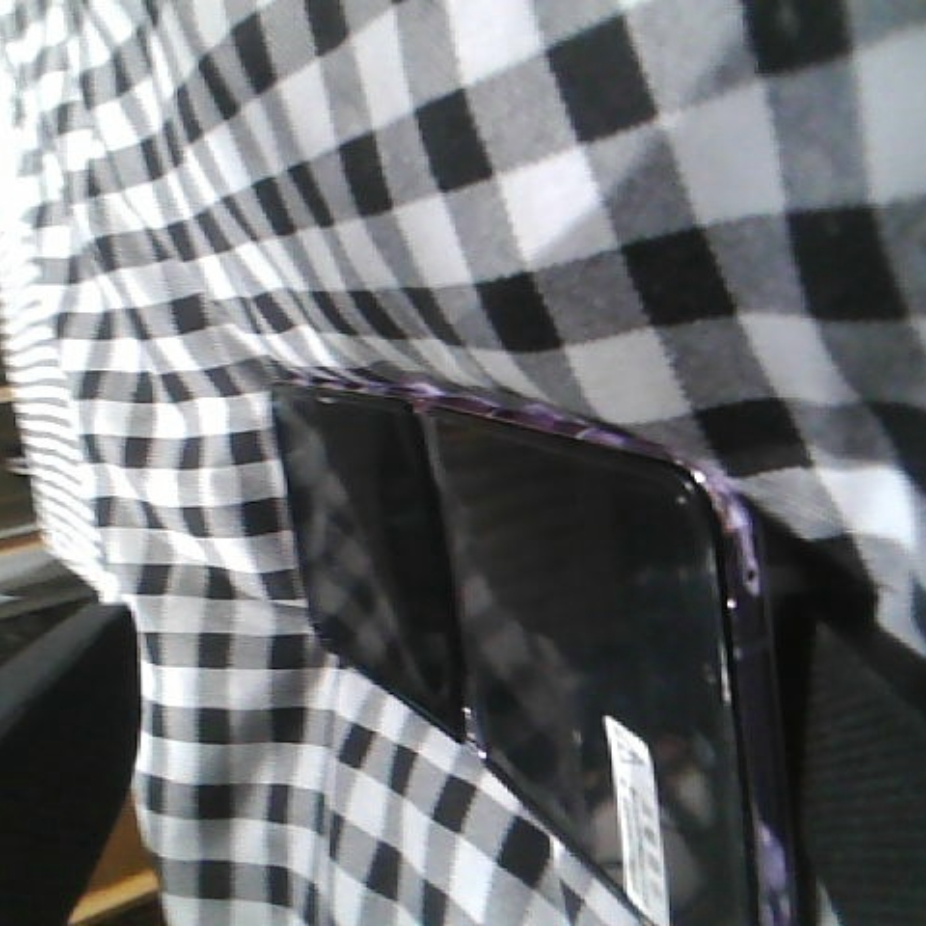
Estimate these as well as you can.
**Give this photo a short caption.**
Glossy black device on checkered cloth

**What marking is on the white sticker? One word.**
Barcode

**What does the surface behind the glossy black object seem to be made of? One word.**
Fabric

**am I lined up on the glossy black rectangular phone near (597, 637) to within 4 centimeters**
yes

